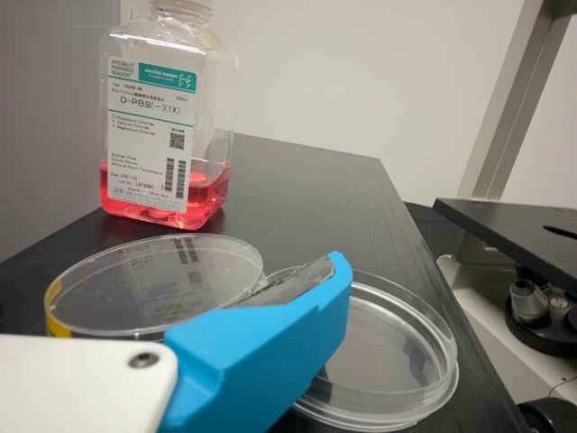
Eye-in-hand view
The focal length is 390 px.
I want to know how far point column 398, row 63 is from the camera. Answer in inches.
39.9
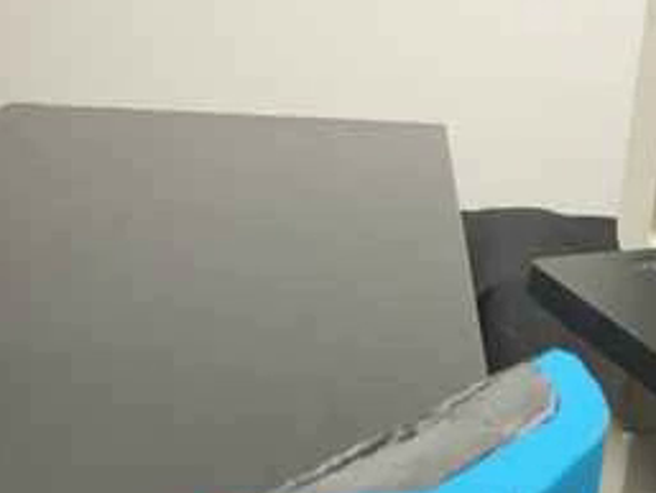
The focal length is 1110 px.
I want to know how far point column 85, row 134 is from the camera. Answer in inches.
23.7
